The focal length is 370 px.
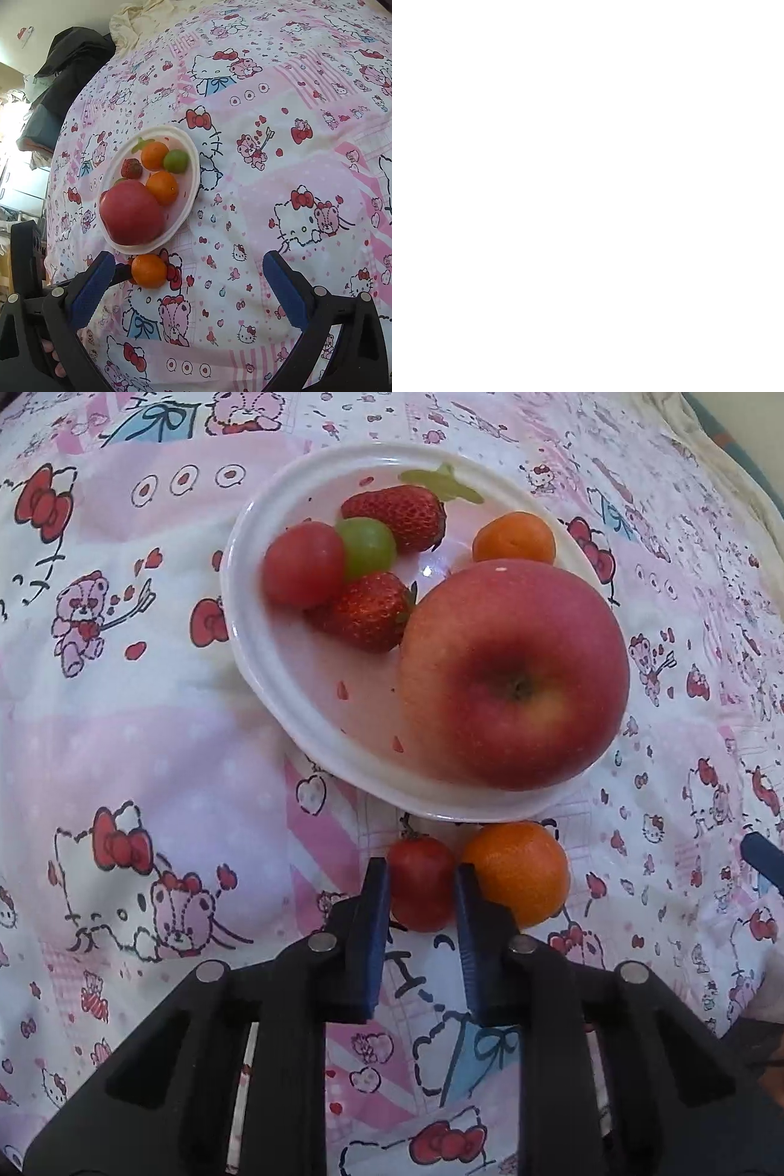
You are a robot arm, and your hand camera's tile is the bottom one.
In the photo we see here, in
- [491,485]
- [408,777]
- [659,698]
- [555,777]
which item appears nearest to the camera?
[555,777]

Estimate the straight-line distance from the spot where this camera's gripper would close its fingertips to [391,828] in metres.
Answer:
0.020

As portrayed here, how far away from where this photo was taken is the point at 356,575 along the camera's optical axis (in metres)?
0.126

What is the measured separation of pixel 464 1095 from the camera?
0.365ft

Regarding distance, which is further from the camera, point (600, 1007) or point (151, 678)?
point (151, 678)

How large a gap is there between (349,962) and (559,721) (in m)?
0.081

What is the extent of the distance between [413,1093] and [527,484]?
32.9 centimetres

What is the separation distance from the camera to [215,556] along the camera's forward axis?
4.66 inches

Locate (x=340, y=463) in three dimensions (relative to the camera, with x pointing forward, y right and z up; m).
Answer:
(0.127, -0.028, 0.152)

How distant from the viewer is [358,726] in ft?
0.442

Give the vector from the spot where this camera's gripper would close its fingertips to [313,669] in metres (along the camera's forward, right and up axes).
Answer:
(0.002, -0.040, 0.075)

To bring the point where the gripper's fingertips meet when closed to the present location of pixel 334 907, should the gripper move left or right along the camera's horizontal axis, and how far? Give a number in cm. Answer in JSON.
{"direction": "left", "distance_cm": 2.6}

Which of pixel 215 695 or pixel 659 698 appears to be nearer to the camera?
pixel 215 695

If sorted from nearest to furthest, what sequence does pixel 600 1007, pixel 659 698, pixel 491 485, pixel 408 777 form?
pixel 600 1007 < pixel 408 777 < pixel 491 485 < pixel 659 698

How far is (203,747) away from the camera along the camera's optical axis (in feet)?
0.359

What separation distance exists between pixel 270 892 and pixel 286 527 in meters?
0.143

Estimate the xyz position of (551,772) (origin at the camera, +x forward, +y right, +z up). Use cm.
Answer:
(10.1, 4.6, 0.3)

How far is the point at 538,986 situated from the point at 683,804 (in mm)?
210

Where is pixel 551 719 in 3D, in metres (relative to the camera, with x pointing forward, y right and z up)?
(0.092, 0.043, 0.017)

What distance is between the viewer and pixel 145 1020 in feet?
0.169

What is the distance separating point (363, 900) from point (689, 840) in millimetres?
221

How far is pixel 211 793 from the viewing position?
0.363ft

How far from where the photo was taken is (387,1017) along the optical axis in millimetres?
113

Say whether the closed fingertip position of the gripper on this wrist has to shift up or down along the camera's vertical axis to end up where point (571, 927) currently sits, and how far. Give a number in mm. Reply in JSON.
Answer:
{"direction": "down", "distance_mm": 35}

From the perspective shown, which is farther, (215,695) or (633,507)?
(633,507)

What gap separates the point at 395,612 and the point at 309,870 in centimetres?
9.7

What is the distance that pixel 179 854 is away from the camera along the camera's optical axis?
0.336ft
